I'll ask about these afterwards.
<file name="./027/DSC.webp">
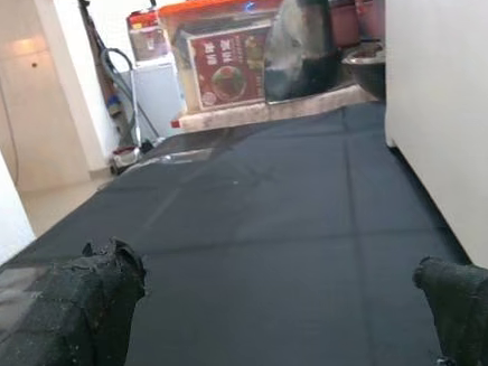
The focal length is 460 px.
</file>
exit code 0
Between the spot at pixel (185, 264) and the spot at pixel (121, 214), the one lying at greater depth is the spot at pixel (121, 214).
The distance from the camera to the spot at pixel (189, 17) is 1032 mm.
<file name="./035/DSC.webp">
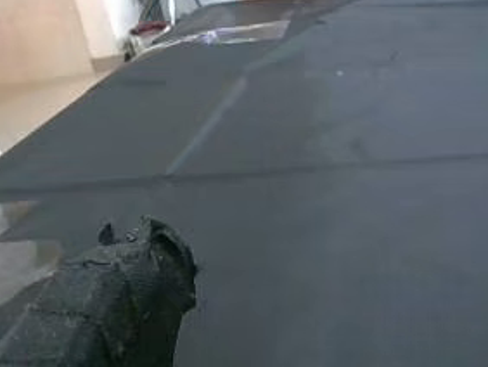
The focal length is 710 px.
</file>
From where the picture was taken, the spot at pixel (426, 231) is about 305 mm away.
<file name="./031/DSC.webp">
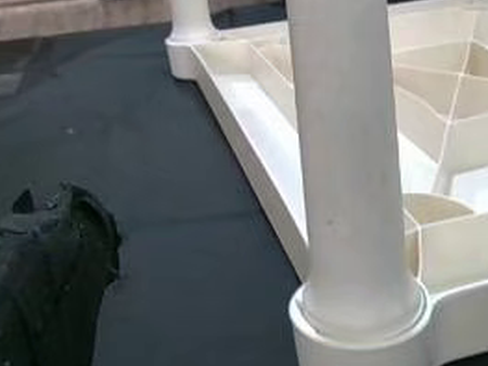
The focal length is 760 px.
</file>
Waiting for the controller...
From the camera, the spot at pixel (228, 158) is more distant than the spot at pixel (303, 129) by 249 mm.
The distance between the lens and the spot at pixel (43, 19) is 1037 mm.
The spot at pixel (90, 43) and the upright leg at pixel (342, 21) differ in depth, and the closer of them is the upright leg at pixel (342, 21).
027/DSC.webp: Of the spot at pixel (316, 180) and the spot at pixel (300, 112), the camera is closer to the spot at pixel (316, 180).
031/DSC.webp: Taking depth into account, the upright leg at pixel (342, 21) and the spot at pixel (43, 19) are 883 mm apart.
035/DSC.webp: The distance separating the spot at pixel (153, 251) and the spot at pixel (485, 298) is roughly 190 mm.
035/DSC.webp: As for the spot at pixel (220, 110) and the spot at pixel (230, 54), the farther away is the spot at pixel (230, 54).
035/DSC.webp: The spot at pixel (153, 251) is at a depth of 94 mm.
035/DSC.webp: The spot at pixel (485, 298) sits 252 mm from the camera.
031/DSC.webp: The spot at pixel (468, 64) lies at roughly 542 mm from the camera.
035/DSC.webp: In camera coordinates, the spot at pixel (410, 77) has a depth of 488 mm.
